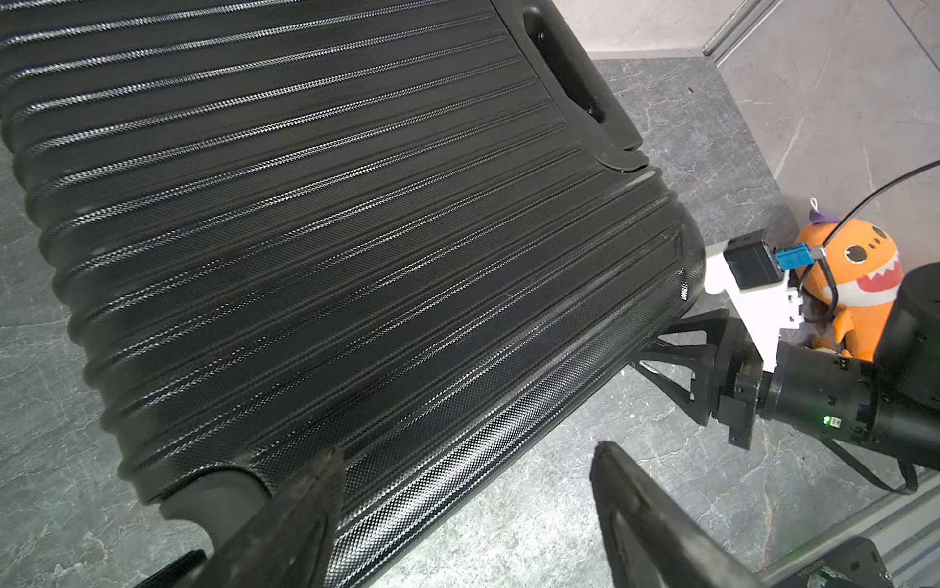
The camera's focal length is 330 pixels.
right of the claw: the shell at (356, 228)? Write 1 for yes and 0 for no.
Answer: 0
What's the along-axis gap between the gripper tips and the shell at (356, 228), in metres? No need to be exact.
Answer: 0.10m
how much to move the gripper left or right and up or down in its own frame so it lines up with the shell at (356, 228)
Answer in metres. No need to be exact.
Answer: 0.06m left and 0.04m up
